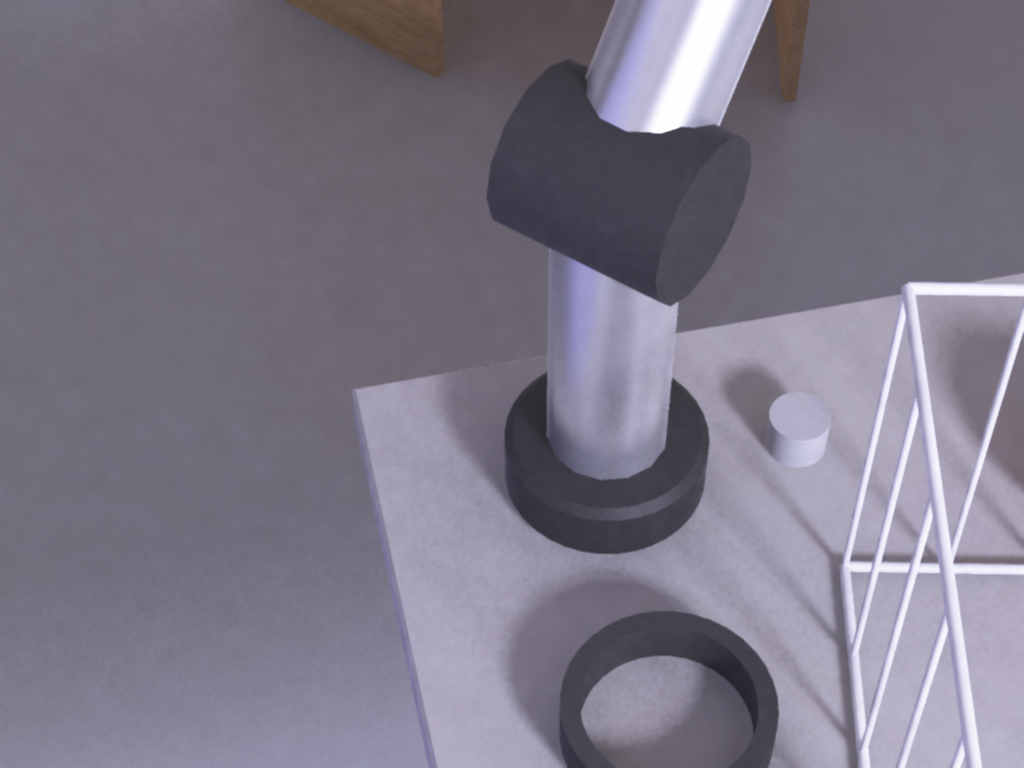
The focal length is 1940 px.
How far is the spot at pixel (612, 17) from where the picture was taken? Report lengths in centimetres. Roughly is fine. Leave out the unit.
=> 76
From this vantage point, how far off is the spot at pixel (308, 214)? Report lengths in centimetres. Roughly is fine. Leave out the unit.
=> 201
Work out how far the cap at pixel (797, 429) is from the camera's viewpoint. Report lengths in centimetres. Roughly is fine. Leave out the unit.
=> 92
